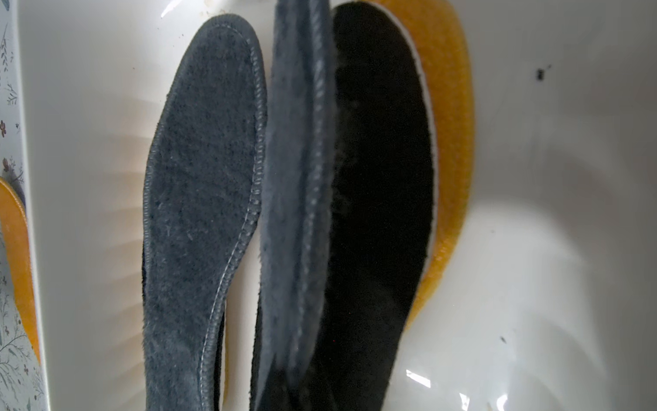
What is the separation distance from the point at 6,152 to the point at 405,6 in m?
0.438

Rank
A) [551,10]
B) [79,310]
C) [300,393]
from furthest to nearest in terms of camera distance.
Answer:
[79,310], [551,10], [300,393]

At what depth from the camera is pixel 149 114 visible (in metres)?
0.174

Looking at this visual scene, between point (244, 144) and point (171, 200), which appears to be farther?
point (171, 200)

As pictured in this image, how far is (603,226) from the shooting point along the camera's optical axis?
0.325 feet

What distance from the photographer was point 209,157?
0.141 metres

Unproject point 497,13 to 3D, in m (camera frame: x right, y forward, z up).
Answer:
(0.056, 0.102, 0.061)

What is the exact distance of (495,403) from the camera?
0.423ft

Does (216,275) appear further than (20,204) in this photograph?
No

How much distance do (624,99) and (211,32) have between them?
15.3 centimetres

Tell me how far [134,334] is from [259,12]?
21.1 cm

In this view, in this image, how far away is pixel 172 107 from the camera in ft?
0.487

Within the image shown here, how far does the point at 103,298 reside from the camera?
17.6 centimetres

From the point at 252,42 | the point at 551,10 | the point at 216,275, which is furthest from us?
the point at 216,275

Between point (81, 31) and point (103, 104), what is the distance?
1.37 inches

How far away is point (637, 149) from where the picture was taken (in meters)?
0.093

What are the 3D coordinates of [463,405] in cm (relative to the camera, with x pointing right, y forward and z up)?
(5.6, 13.5, -7.8)

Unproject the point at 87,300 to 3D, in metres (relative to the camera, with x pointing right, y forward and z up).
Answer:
(-0.147, 0.168, -0.054)

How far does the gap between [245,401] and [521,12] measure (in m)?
0.229

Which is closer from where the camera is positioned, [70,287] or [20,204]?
[70,287]

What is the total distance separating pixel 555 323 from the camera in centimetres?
11.1

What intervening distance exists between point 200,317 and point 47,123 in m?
0.122

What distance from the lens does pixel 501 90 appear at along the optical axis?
10.7 cm
